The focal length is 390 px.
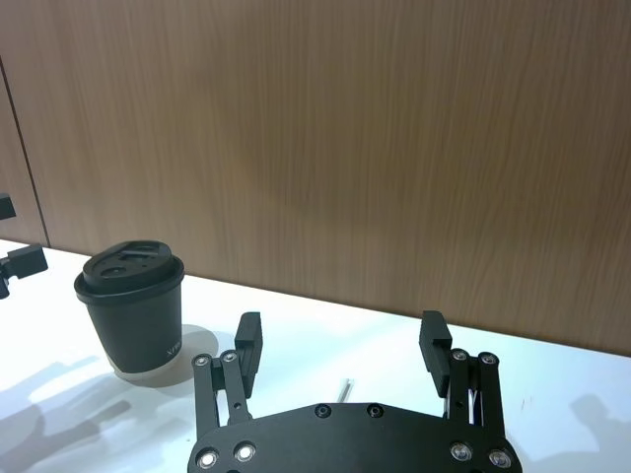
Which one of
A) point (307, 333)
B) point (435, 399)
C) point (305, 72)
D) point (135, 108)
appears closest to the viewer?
point (435, 399)

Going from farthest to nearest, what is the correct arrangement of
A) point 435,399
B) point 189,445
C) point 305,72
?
1. point 305,72
2. point 435,399
3. point 189,445

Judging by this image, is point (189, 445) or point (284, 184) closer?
point (189, 445)

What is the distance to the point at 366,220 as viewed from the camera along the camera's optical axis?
0.428m

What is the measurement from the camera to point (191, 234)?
516 millimetres

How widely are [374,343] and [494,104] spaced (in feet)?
0.843

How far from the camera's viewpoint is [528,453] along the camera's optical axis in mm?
289

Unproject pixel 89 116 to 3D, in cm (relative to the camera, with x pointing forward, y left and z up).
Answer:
(50.0, 29.7, 15.6)

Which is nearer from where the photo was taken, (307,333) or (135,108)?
(307,333)

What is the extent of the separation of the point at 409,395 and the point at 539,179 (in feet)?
0.754

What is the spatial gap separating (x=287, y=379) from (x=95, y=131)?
1.338 feet

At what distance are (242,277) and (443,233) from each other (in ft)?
0.862

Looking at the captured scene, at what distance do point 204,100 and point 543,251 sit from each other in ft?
1.292

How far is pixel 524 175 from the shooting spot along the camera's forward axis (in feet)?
1.178

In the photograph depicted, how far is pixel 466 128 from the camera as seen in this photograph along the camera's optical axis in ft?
1.181

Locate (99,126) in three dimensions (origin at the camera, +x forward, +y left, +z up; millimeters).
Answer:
(501, 284, 144)

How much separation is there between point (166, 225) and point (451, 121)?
381mm

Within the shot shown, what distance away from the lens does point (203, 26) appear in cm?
40.6

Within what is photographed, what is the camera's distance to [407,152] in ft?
1.268

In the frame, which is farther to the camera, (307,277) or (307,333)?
(307,277)

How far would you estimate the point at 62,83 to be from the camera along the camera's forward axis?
1.609 ft

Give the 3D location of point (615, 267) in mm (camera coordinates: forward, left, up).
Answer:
(361, -281, -29)

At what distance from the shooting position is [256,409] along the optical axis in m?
0.323
